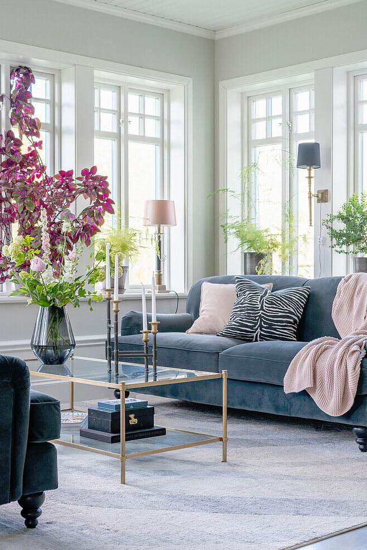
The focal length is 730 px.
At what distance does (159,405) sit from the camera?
5.11 metres

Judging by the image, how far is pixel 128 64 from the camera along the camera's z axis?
5.95 m

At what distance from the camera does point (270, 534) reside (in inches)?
98.4

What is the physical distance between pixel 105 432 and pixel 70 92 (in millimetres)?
3152

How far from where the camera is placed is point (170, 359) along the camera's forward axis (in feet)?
15.7

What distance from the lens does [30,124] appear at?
215 inches

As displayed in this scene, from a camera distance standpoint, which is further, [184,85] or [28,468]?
[184,85]

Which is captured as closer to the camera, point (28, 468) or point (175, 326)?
point (28, 468)

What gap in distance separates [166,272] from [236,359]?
2.20 m

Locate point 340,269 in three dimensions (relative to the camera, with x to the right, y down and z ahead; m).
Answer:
(1.23, -0.04, 5.70)

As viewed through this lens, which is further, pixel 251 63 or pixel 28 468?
pixel 251 63

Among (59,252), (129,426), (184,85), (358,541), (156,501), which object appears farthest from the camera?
(184,85)

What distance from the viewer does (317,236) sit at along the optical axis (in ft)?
18.9

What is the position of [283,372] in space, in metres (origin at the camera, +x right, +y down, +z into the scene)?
(0.56, 0.55, 4.09)

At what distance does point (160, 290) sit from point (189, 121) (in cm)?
153

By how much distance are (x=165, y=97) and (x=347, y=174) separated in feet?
5.87

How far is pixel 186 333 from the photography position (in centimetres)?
507

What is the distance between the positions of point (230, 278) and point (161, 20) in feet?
7.64

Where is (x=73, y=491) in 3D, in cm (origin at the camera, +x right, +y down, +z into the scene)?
(-46, 90, 304)

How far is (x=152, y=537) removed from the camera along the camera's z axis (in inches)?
97.4

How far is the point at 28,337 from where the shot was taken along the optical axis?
5373 millimetres

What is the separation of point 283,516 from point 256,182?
4.15 m

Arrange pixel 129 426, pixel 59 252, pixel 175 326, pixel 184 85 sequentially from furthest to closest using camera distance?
1. pixel 184 85
2. pixel 175 326
3. pixel 59 252
4. pixel 129 426
